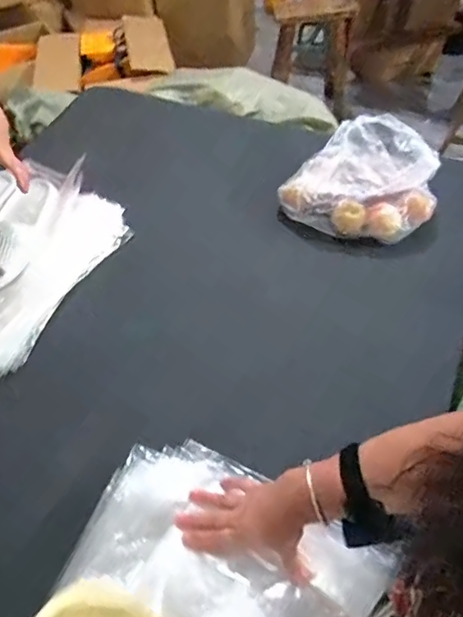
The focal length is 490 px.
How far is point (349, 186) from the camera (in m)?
0.835
